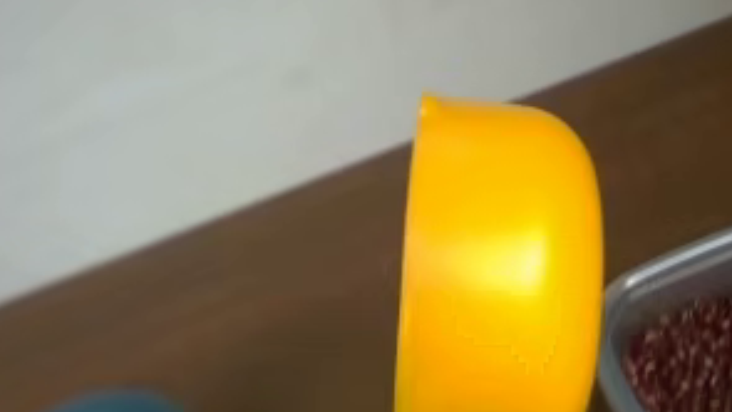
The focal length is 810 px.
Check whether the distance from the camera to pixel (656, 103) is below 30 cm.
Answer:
no
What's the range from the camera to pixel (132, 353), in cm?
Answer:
63.8 cm
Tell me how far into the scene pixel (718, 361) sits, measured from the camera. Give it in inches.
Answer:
15.9 in
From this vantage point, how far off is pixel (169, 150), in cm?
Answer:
67.8 cm
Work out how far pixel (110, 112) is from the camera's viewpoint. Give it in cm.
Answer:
65.1 cm
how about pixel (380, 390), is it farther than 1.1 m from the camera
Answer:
no
